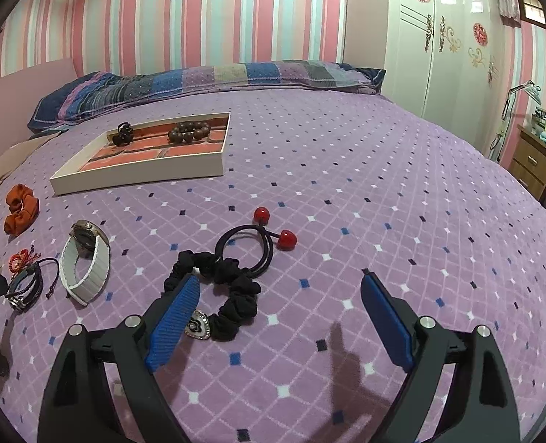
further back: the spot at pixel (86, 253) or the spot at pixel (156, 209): spot at pixel (156, 209)
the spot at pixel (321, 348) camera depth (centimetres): 12.3
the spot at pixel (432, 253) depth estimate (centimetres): 18.1
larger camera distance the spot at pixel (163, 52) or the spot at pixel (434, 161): spot at pixel (163, 52)
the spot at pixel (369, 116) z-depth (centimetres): 62.0
